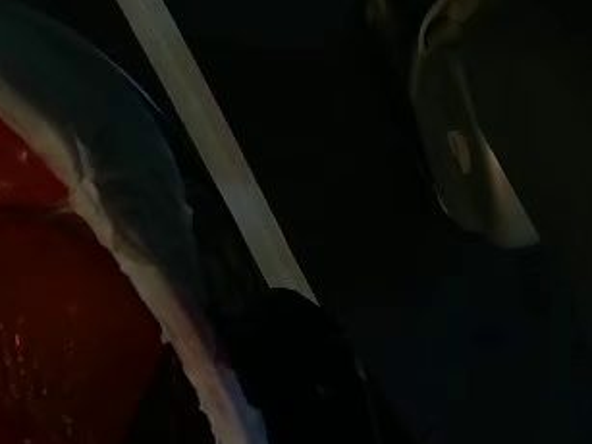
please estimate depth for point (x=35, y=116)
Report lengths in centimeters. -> It's roughly 6.1 cm from the lens.
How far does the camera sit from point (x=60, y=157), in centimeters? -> Estimated at 6.2 cm.
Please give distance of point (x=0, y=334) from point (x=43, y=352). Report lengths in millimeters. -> About 7 mm apart.
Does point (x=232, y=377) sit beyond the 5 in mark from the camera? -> no
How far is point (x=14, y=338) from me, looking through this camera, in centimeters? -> 11.1 cm, roughly.
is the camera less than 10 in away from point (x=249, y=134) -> no
